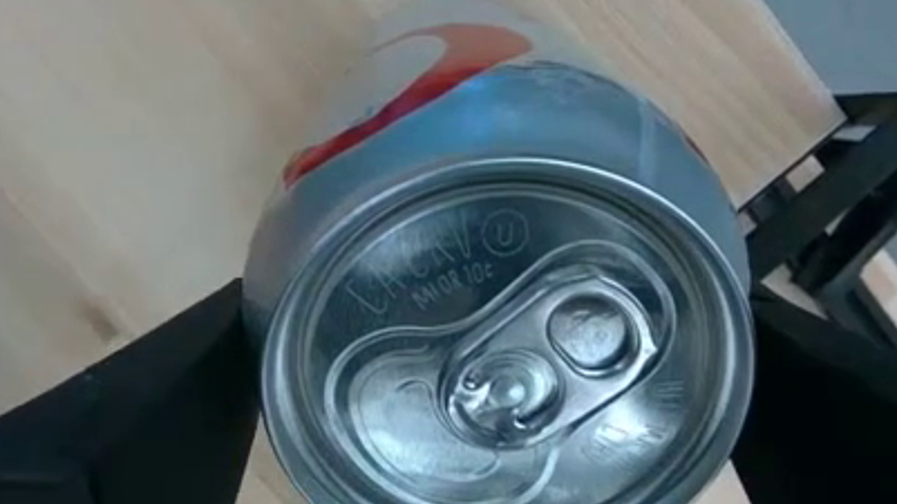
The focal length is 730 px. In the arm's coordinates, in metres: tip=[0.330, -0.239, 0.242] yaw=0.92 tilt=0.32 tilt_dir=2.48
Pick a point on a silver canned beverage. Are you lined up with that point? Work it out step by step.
Silver canned beverage: pixel (502, 364)
Spot straight below the gripper: (499, 317)
Offset right in the picture ~ -0.002 m
Offset up in the picture ~ 0.000 m
Picture right, in the arm's axes = (cos(yaw), sin(yaw)) = (cos(0.92), sin(0.92)) = (0.606, 0.796)
Picture up, in the arm's axes = (-sin(yaw), cos(yaw)) = (-0.796, 0.606)
Move = offset right * picture right + offset up * picture up = -0.002 * (0.606, 0.796) + 0.000 * (-0.796, 0.606) = (-0.001, -0.002) m
Goal = tip + move = (0.330, -0.239) + (-0.001, -0.002) = (0.329, -0.241) m
Length of the move = sqrt((-0.001)**2 + (-0.002)**2) = 0.002 m
Lined up (within 0.02 m)? 0.002 < 0.02, so yes
